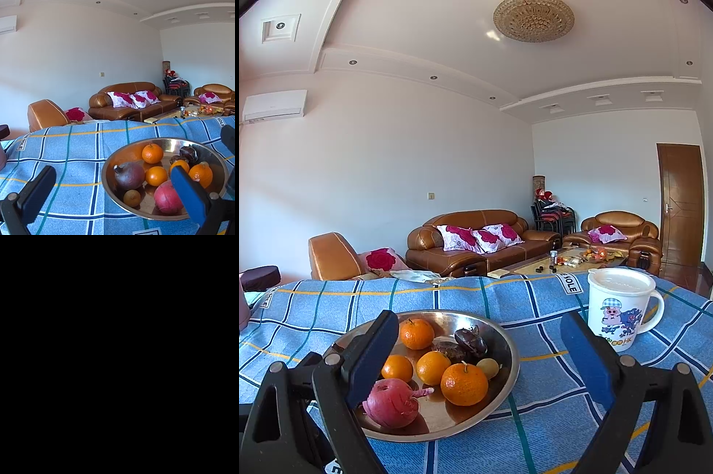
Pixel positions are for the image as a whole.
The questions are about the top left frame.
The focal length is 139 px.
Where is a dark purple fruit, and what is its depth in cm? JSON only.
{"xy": [129, 175], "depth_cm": 21.2}
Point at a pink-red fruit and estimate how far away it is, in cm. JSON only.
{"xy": [167, 196], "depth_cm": 15.3}
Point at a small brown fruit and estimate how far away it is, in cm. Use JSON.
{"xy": [132, 198], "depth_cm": 18.6}
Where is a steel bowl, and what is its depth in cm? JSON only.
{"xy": [108, 176], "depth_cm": 22.9}
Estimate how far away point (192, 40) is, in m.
3.08
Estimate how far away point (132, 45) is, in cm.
318.2
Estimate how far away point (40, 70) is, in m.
2.03
